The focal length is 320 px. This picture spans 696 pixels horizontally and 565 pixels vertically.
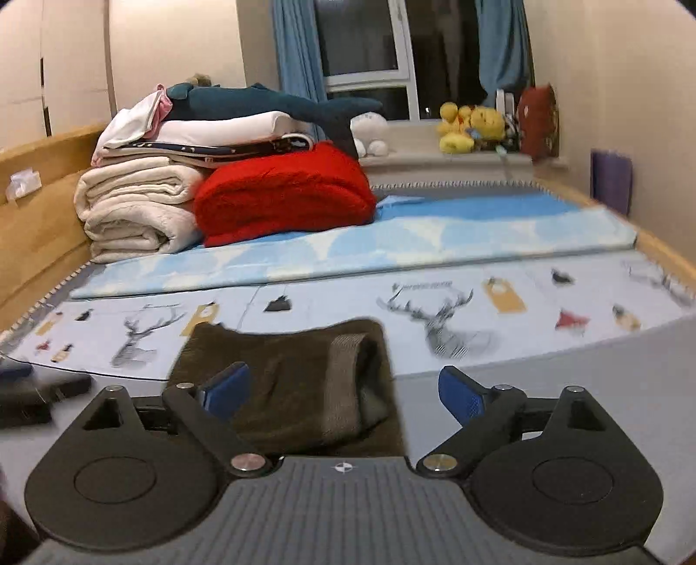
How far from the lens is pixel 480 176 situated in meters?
1.335

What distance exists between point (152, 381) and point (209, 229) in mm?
644

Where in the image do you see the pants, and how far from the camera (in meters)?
(287, 382), 0.380 meters

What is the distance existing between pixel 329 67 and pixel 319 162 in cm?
149.6

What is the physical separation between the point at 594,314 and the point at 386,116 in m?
2.032

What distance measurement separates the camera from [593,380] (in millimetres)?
356

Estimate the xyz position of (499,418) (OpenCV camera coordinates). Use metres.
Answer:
(0.039, 0.032, 0.071)

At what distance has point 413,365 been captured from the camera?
459mm

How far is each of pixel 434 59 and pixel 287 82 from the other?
1029 millimetres

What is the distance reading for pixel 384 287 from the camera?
66.5 cm

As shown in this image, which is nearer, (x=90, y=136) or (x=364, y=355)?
(x=364, y=355)

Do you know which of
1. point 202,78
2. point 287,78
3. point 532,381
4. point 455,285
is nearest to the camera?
point 532,381

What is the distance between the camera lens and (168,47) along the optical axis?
108.0 centimetres

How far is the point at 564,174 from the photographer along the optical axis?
1238 millimetres

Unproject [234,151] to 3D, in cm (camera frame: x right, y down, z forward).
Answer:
(-36.8, -46.4, 96.8)

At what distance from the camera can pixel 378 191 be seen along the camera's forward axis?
131.5cm

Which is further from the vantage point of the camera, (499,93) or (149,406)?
(499,93)

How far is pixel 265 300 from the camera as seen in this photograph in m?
0.679
